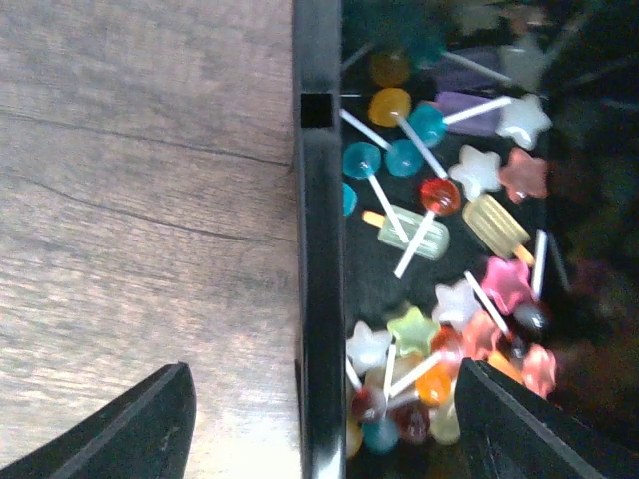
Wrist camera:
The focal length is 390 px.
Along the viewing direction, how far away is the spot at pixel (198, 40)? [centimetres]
15.0 centimetres
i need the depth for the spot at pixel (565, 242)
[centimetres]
16.5 centimetres
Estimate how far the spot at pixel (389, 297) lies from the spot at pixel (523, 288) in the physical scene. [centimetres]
5.6 centimetres
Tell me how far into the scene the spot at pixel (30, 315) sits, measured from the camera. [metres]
0.153 metres
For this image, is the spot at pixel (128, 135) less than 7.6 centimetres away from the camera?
no
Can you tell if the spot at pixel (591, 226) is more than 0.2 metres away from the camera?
no
